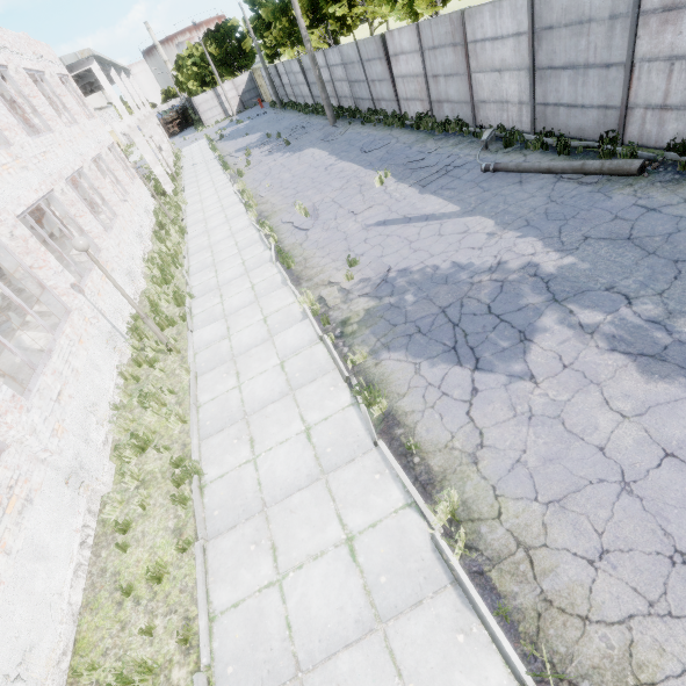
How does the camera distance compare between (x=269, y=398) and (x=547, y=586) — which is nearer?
(x=547, y=586)

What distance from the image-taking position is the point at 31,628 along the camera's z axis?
4.72 metres

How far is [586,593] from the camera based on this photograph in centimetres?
381

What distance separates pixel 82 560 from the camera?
19.4 ft

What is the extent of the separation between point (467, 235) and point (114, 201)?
15.0 meters

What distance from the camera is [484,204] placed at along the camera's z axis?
9.94 metres

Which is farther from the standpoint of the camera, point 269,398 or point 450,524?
point 269,398

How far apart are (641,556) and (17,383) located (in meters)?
11.9

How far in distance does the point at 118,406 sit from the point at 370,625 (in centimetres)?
746

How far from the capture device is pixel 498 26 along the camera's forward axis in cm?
1121

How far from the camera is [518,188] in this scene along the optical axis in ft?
32.7

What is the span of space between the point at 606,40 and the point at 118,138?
9261cm

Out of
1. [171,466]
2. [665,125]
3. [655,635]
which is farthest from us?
[665,125]

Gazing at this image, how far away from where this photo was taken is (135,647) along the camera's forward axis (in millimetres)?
4843

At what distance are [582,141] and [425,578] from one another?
11.8 m

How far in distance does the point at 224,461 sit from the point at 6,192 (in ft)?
28.3

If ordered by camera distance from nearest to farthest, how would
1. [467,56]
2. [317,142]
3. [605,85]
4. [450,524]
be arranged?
[450,524] → [605,85] → [467,56] → [317,142]

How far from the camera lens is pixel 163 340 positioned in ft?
30.6

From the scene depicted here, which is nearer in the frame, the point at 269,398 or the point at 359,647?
the point at 359,647

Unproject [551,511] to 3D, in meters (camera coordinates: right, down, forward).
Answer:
(2.41, 1.94, 4.41)

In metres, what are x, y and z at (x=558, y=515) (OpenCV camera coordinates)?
(2.46, 1.97, 4.35)

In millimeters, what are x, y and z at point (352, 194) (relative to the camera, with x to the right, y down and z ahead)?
(336, -5567, 13744)

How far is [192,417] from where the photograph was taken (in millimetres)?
7460
